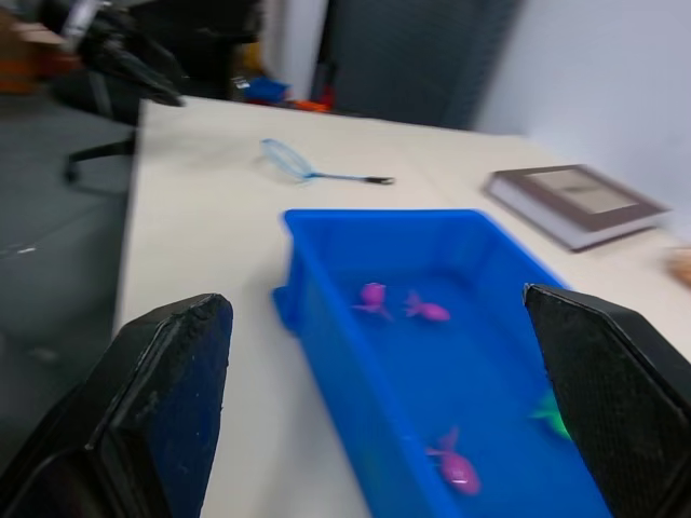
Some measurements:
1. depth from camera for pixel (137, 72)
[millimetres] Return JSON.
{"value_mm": 407}
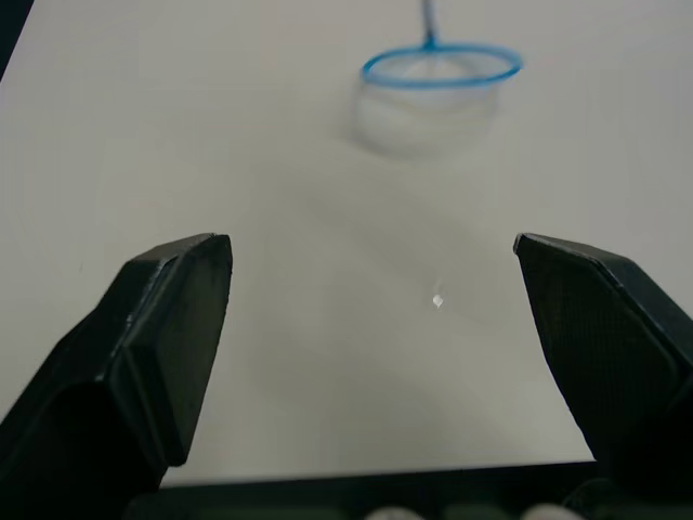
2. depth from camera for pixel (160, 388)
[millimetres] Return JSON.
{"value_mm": 61}
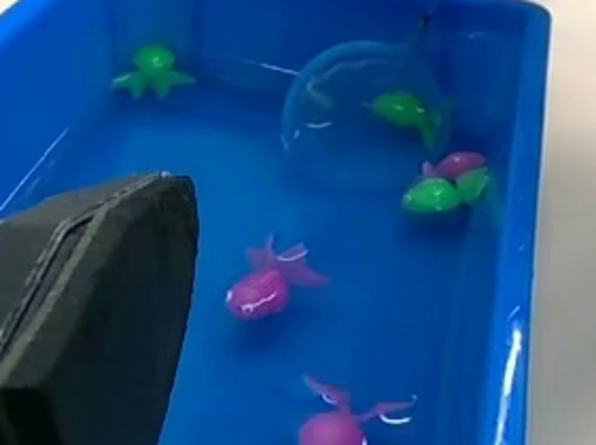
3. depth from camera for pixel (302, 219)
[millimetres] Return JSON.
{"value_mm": 312}
